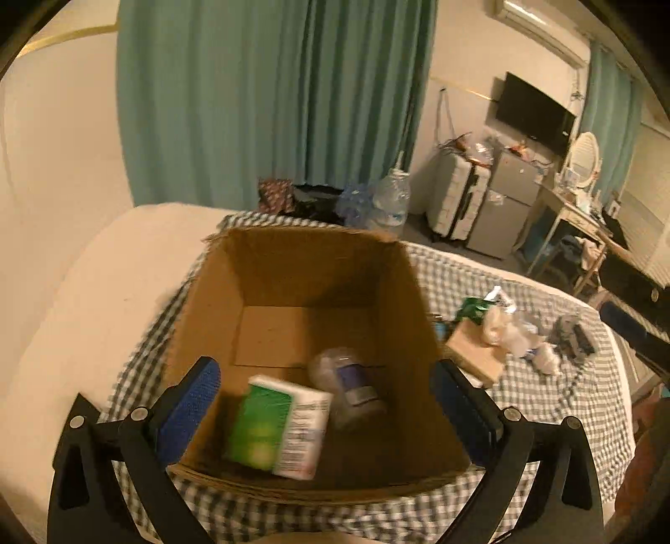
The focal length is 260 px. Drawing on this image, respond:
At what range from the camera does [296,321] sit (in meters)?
0.377

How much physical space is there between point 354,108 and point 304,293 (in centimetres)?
183.6

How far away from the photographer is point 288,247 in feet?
1.069

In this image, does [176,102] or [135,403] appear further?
[176,102]

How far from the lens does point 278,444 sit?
198 millimetres

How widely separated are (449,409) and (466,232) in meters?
1.853

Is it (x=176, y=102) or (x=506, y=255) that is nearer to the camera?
(x=176, y=102)

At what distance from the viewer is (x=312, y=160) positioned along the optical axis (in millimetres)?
1931

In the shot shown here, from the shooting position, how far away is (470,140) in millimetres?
1330

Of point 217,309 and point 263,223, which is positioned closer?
point 217,309

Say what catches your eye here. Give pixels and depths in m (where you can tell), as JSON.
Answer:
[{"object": "green packet", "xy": [471, 308], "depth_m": 0.389}, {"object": "wooden block", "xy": [475, 352], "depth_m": 0.345}, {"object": "checked cloth", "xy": [586, 402]}, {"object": "clear plastic jar", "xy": [350, 387]}, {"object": "open cardboard box", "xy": [413, 293], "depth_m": 0.265}]

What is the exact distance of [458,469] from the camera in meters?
0.142

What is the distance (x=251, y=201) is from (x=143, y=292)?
1.039 metres

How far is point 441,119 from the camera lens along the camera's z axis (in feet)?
4.745

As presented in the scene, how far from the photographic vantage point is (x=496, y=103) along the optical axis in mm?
1202

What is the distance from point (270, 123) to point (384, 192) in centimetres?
83.6

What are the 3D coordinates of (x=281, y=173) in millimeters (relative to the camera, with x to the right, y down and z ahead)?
(-319, -843, 1798)

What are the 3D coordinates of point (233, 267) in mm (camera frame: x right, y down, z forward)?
(-123, -24, 337)
